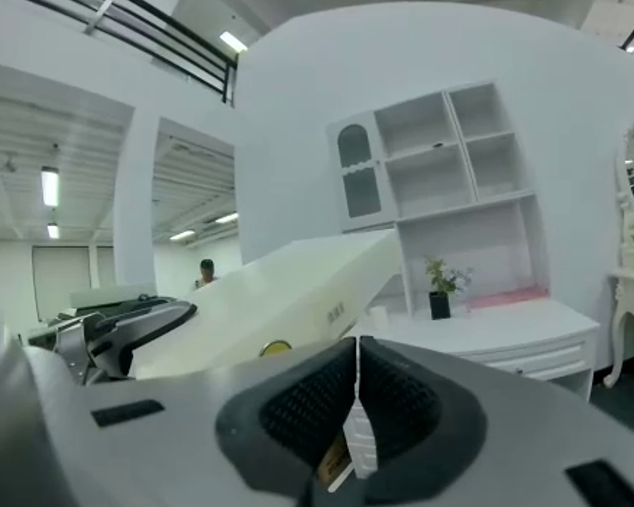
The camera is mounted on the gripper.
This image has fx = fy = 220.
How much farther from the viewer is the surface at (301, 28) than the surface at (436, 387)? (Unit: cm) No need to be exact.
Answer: about 148 cm
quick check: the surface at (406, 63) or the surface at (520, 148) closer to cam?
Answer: the surface at (520, 148)
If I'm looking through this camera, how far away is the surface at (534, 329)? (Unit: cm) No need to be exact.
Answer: about 49 cm
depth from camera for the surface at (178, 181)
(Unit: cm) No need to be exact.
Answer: about 269 cm
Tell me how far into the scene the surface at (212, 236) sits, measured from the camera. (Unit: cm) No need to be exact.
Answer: about 470 cm
